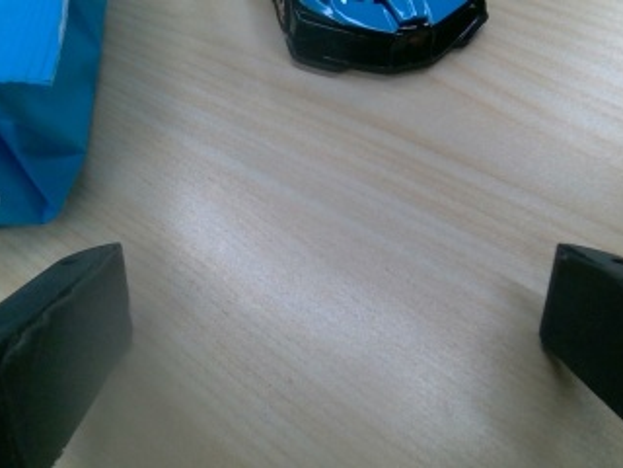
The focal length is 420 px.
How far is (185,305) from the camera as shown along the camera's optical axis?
3.82 inches

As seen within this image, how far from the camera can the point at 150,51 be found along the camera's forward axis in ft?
0.442

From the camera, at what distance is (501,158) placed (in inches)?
4.64

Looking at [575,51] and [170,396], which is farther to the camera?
[575,51]

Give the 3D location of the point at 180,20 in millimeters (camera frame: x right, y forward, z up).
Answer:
(-45, 142, 73)

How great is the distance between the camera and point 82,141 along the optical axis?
101 millimetres

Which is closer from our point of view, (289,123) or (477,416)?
(477,416)

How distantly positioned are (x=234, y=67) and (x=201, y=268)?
2.67 inches

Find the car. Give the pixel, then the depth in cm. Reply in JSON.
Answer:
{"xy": [380, 24], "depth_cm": 12.3}

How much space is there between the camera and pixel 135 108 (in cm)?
12.4

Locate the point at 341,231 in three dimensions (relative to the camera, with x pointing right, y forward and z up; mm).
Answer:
(7, 107, 1)

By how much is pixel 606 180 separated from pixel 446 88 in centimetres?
5.0

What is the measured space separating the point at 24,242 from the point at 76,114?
0.117 feet

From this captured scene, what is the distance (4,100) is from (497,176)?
11.7 cm

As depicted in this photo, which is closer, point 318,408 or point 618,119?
point 318,408

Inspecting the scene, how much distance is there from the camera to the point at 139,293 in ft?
0.322

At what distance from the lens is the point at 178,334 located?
94 millimetres

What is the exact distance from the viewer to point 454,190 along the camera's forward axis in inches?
4.44
